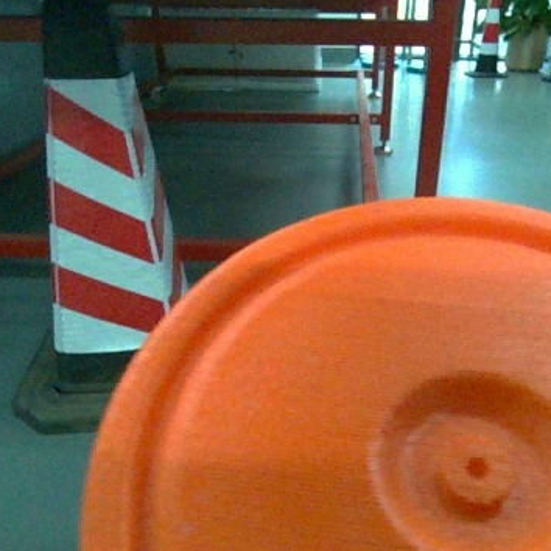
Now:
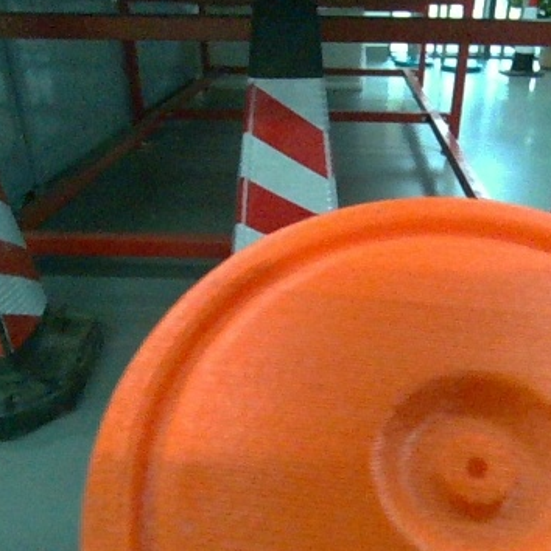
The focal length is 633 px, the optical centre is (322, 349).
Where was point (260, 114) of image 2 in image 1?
[58, 115]
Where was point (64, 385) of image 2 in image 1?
out of view
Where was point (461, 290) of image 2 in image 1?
moved
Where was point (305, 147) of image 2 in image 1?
[107, 147]
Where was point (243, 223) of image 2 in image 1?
[54, 223]
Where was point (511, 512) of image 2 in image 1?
moved
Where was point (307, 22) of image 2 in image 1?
[93, 22]
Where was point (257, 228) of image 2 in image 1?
[68, 228]
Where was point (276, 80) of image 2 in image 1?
[70, 81]
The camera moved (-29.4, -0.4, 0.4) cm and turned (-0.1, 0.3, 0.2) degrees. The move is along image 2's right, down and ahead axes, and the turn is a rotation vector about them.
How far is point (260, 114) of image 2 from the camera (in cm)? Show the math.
Same point in image 1: (58, 115)
Lens distortion: small
Without the rotation = (58, 115) rotated by (0.1, -0.3, -0.2) degrees = (53, 114)
Parallax in x = 53 - 260 = -207 px
Pixels from centre = 53 - 322 = -269 px
Depth = (focal length * move right - pixels from centre * move ahead) / parallax = (633 * (-29.4) - (-269) * 0.4) / (-207) = (-18610.2 - (-107.6)) / (-207) = -18502.6 / (-207) = 89.4 cm
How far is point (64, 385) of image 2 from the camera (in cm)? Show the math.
Same point in image 1: out of view, so can't triangulate
Depth by eye ~ 102.4 cm
